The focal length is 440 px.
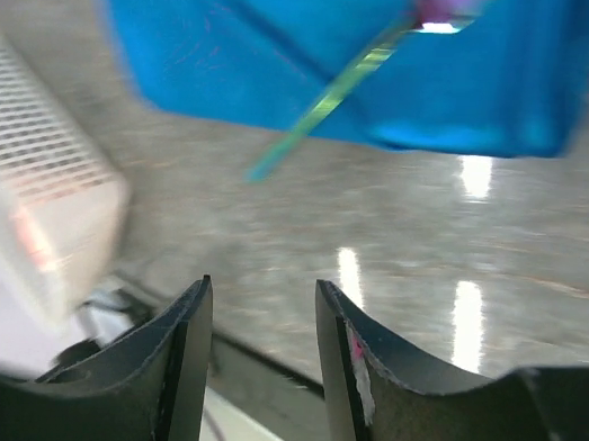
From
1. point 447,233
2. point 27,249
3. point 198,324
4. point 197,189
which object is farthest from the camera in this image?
point 27,249

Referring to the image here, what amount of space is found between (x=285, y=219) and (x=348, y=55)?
0.426 feet

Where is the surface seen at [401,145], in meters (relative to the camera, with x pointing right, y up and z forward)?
(0.048, 0.034, 0.200)

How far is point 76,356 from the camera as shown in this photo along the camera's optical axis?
464mm

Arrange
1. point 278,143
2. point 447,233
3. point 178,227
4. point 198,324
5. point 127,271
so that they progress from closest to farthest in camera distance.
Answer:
point 198,324, point 447,233, point 278,143, point 178,227, point 127,271

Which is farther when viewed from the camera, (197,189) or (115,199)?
(115,199)

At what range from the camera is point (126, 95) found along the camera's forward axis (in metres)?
0.352

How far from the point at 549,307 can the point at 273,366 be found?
0.272 metres

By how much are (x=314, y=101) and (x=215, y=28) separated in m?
0.066

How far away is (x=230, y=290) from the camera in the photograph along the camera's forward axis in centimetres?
40.1

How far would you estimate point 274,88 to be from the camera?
23.0cm

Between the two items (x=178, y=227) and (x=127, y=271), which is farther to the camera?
(x=127, y=271)

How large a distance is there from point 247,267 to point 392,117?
203 mm

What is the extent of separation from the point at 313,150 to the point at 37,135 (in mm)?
298

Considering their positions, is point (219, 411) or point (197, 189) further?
point (219, 411)

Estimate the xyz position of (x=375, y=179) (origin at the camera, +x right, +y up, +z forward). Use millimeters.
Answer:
(43, 22, 237)

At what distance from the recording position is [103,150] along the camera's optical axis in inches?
16.83

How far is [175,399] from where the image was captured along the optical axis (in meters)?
0.086

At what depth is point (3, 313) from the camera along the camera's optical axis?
69.2 cm

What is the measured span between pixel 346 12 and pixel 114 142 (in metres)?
0.288

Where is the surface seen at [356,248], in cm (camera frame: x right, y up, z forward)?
(3.7, -1.7, 27.1)

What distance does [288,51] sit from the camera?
0.214m

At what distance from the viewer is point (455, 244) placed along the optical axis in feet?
0.741
